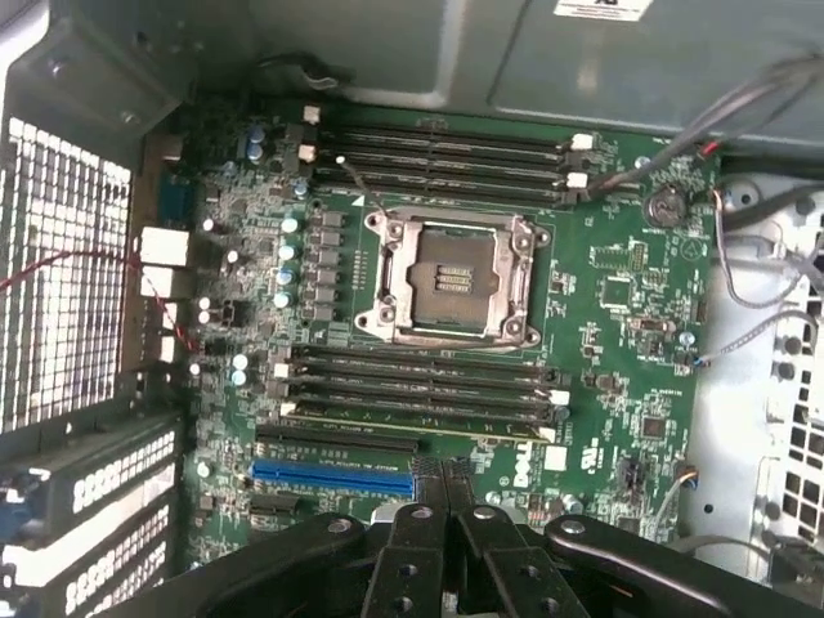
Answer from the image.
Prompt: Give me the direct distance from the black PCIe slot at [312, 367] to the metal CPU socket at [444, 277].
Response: about 90 millimetres

